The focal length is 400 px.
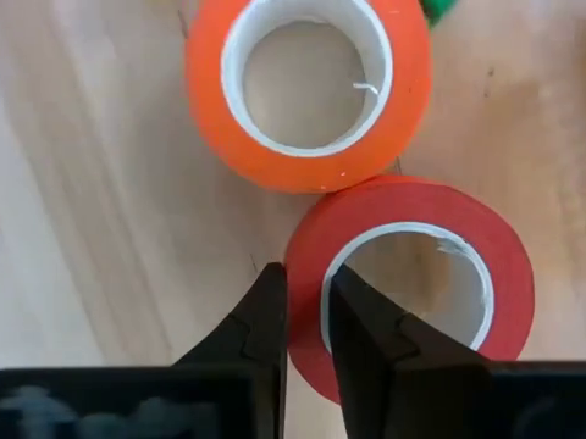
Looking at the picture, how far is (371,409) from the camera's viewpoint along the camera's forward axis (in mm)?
72

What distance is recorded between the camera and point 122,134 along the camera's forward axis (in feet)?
0.409

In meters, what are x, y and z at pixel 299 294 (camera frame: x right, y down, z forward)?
(0.002, 0.018, 0.096)

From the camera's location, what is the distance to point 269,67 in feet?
0.396

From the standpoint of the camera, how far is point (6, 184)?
5.02 inches

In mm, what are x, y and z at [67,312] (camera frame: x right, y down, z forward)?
(-78, 32, 135)

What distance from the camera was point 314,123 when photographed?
0.405ft

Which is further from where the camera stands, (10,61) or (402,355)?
(10,61)

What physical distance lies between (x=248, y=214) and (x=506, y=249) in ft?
0.240

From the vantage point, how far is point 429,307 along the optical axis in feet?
0.418

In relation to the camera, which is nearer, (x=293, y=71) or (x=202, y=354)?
(x=202, y=354)

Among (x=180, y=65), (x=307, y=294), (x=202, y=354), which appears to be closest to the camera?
(x=202, y=354)

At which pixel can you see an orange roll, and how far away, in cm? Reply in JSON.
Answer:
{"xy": [307, 84], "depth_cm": 12.2}

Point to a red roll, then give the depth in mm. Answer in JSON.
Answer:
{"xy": [412, 283], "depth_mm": 129}

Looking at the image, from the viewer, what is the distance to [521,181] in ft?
0.412

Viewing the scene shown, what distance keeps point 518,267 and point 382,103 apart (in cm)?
5.3

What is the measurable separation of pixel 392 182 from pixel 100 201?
0.092 meters

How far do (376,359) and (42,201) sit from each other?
0.118m

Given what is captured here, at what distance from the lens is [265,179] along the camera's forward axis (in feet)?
0.327
